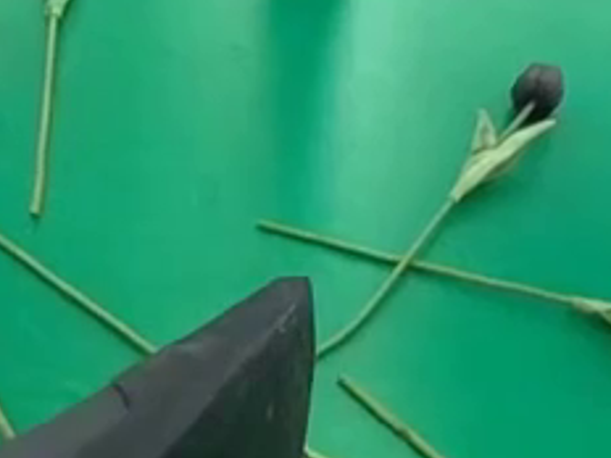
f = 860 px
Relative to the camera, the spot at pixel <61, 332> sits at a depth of forty-three centimetres.
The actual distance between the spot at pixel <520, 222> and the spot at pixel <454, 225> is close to four centimetres.
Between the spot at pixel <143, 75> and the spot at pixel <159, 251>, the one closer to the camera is the spot at pixel <159, 251>.
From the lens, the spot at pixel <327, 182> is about fifty-two centimetres away.
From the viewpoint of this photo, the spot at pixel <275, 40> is sixty-two centimetres away.
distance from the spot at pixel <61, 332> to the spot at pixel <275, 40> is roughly twenty-eight centimetres
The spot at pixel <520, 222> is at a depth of fifty-one centimetres.
